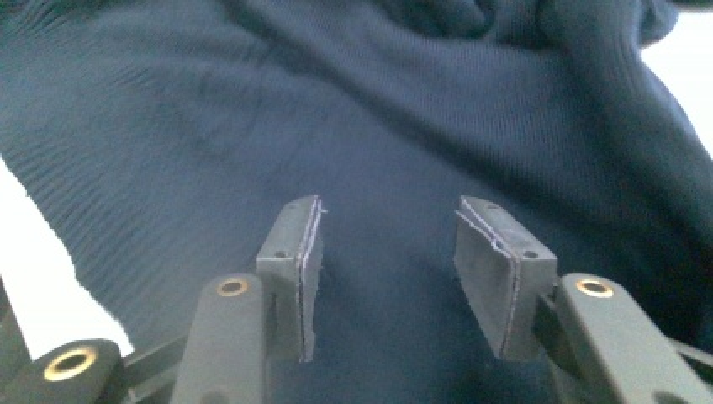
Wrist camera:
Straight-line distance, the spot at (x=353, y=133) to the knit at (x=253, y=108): 4.9 centimeters.
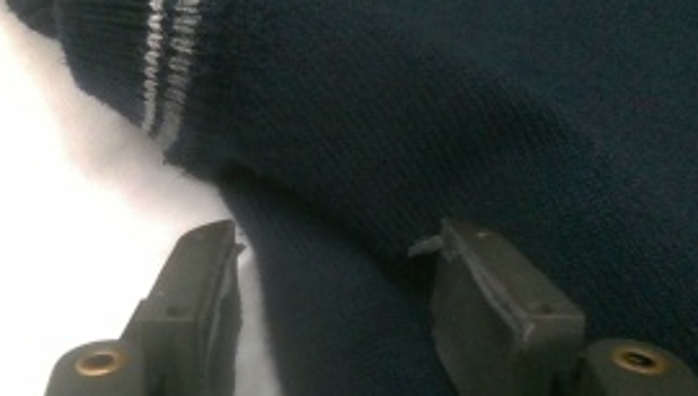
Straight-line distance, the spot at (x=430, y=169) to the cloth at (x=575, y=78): 8.5 centimeters.
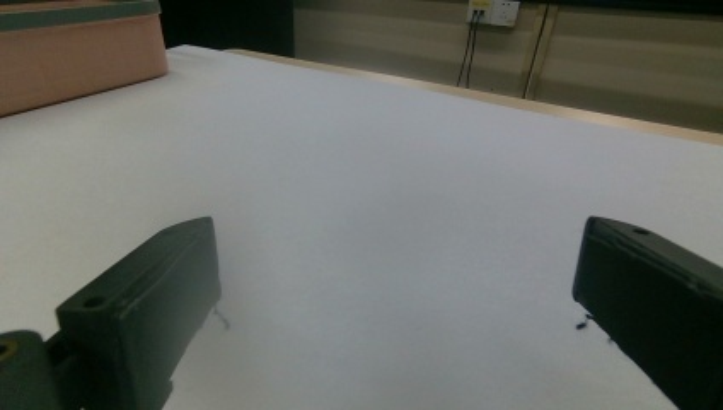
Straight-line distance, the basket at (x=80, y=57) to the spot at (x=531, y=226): 47.4 centimeters.
